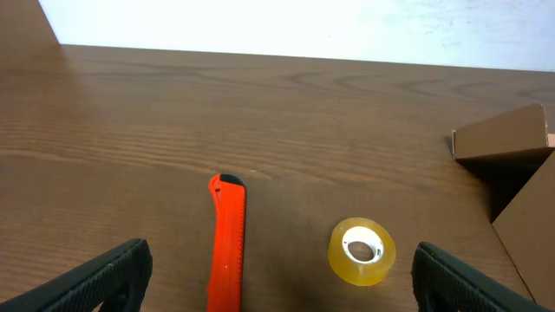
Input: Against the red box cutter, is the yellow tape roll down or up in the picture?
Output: down
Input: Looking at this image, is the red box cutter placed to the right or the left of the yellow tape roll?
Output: left
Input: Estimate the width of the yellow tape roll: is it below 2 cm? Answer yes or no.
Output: no
